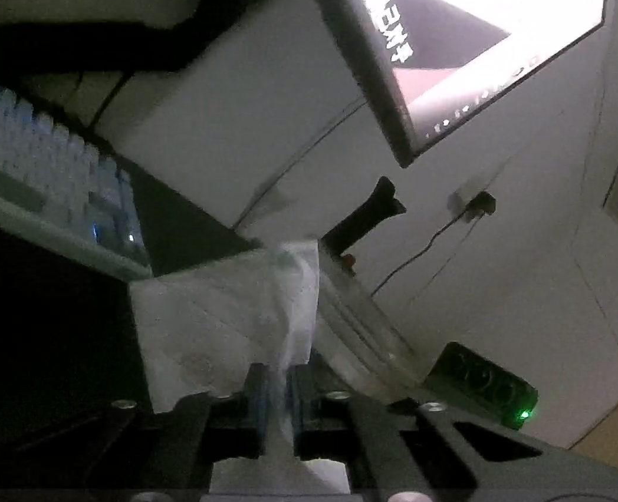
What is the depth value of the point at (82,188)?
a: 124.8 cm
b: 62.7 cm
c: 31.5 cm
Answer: c
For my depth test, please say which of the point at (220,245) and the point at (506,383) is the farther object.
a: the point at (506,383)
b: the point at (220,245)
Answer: b
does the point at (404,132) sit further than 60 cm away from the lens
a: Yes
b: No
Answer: b
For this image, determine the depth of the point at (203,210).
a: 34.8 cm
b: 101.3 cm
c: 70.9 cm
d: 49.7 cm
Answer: c
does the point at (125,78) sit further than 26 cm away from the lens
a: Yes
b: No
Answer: a
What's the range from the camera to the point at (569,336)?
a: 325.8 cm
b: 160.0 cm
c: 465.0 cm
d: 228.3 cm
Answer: d
